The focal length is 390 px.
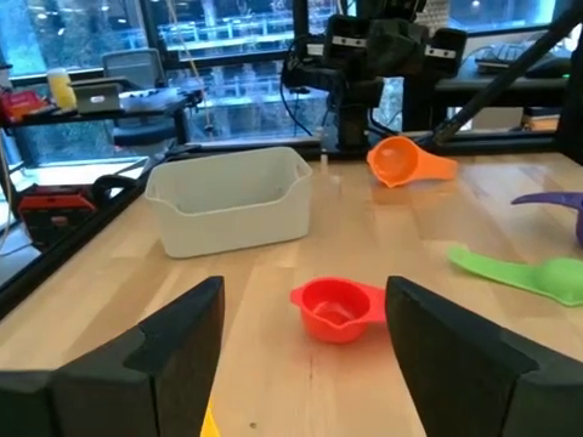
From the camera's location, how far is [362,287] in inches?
13.55

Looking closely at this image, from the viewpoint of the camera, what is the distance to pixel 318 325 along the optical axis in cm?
30.8

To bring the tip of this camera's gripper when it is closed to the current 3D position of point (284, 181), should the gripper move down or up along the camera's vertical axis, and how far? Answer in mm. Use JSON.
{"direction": "up", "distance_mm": 75}

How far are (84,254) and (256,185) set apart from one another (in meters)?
0.252

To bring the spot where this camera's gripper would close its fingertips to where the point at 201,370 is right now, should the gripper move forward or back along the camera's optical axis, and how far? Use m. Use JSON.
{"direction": "back", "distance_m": 0.029}

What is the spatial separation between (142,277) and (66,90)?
2021mm

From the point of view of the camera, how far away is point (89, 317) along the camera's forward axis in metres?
0.371

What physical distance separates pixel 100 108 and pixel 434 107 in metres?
1.625

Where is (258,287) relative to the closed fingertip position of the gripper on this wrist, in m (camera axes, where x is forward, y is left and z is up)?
(0.291, 0.038, -0.050)

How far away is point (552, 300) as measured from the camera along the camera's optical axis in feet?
1.170

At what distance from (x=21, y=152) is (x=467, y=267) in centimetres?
417.1

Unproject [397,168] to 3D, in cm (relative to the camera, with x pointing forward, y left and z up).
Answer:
(62.4, -16.4, 7.8)

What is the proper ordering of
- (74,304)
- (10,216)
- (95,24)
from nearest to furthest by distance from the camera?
(74,304)
(10,216)
(95,24)

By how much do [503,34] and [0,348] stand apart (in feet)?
4.576

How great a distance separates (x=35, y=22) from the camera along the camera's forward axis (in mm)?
3157

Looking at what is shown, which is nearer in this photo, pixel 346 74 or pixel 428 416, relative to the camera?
pixel 428 416

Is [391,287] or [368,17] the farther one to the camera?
[368,17]

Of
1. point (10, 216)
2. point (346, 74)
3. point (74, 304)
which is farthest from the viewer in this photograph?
point (10, 216)

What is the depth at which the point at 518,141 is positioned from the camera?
722mm

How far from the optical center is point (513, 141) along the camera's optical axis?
0.725 m

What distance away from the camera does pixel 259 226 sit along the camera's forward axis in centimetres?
46.5

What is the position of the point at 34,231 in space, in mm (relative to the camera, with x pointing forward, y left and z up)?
(2168, 1485, -73)

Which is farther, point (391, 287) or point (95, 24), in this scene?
point (95, 24)

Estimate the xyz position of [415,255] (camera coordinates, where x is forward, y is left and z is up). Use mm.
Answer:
(436, -135, -40)

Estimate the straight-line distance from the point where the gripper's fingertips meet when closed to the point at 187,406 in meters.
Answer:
0.046

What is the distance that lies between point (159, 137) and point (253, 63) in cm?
101.9

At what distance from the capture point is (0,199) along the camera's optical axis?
3.106 m
